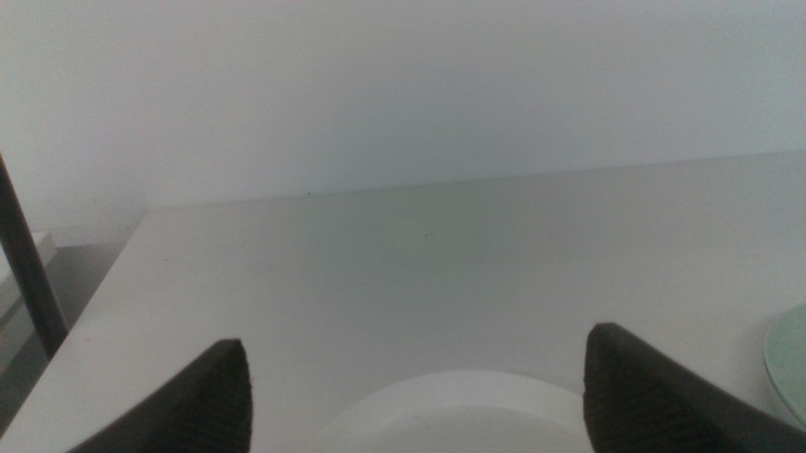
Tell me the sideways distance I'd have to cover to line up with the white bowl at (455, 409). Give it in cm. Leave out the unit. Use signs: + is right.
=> 2.8
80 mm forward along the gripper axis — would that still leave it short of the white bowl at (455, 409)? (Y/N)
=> Y
